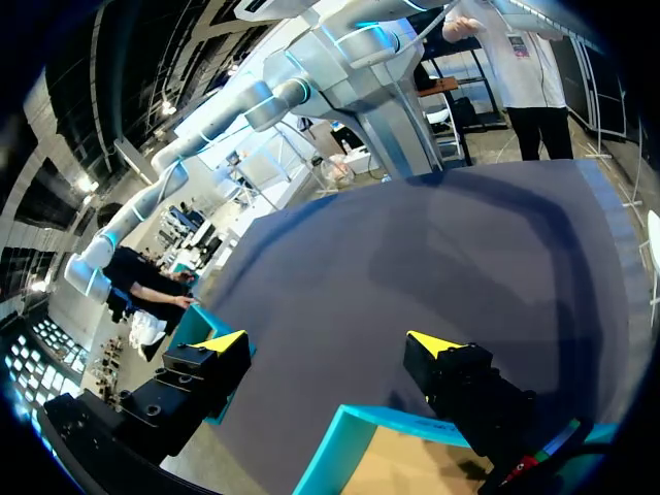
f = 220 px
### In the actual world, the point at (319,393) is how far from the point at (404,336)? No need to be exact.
210 mm

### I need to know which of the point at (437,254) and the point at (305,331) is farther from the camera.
the point at (305,331)

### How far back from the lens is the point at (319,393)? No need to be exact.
382 mm

